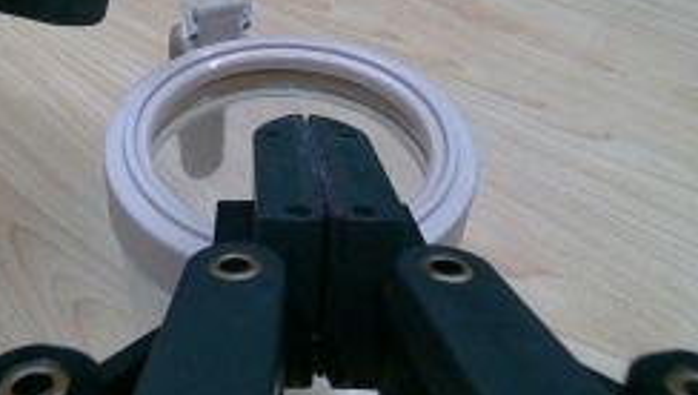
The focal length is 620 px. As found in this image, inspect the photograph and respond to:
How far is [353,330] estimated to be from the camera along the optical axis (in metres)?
0.082

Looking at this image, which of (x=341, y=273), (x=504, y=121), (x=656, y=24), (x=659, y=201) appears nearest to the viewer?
(x=341, y=273)

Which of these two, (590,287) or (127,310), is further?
(590,287)

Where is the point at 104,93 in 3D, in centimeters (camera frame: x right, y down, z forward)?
(-11.8, -5.0, 28.3)

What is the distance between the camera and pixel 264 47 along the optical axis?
0.156 meters

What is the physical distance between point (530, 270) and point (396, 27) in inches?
6.84

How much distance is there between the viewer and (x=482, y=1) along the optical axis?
15.30 inches

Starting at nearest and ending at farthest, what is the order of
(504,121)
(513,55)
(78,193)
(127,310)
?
1. (127,310)
2. (78,193)
3. (504,121)
4. (513,55)

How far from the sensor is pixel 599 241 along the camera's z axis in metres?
0.254

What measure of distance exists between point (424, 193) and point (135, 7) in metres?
0.285

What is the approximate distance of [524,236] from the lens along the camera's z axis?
25.1 centimetres

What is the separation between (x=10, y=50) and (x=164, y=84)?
21.4 cm

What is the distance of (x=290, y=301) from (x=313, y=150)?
0.030m

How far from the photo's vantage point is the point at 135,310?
0.202 meters

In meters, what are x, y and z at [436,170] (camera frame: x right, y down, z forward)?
(0.017, -0.006, 0.131)

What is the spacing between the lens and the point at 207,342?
60 millimetres

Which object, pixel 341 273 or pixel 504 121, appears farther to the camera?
pixel 504 121

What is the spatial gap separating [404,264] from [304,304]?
0.048ft

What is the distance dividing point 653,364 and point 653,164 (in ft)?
0.828

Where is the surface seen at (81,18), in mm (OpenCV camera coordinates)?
(-56, -38, 122)

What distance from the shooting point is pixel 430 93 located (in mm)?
148

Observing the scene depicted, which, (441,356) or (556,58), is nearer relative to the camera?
(441,356)

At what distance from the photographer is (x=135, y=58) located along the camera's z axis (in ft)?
1.006
